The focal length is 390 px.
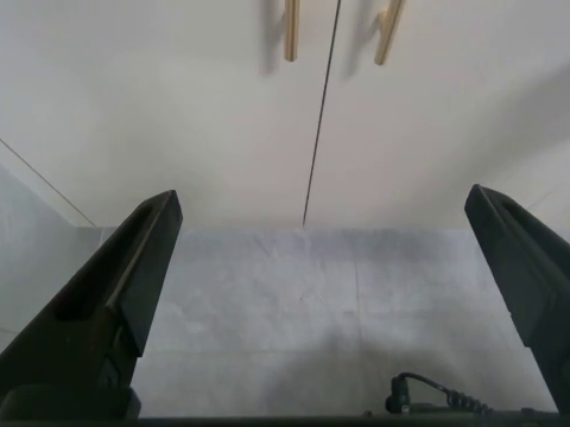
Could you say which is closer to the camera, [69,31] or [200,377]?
[69,31]

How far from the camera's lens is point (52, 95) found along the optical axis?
16.77 inches

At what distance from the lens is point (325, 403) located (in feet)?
2.394

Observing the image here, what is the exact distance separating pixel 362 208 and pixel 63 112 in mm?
490

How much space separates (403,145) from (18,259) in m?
0.592

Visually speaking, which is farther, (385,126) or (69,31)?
(385,126)

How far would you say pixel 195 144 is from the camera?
515mm

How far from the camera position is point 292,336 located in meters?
0.780

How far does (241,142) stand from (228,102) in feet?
0.261

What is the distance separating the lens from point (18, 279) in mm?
587

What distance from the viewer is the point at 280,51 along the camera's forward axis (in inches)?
14.85

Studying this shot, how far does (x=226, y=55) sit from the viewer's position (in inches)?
15.00

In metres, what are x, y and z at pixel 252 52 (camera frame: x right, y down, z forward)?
(-0.032, -0.157, 0.378)

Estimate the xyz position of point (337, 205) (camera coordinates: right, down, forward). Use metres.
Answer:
(0.097, -0.014, 0.697)

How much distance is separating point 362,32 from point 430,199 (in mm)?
405

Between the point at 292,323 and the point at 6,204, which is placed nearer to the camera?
the point at 6,204

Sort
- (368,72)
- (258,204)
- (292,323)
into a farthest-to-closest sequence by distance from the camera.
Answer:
(292,323)
(258,204)
(368,72)

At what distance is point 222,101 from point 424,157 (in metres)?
0.300

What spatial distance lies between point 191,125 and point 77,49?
145mm

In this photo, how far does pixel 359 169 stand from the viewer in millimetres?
582

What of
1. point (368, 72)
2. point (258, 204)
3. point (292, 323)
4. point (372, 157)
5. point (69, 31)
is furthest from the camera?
point (292, 323)

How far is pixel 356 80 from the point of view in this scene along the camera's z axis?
1.354 ft

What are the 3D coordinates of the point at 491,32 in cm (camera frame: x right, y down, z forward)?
(19.6, -17.3, 35.7)
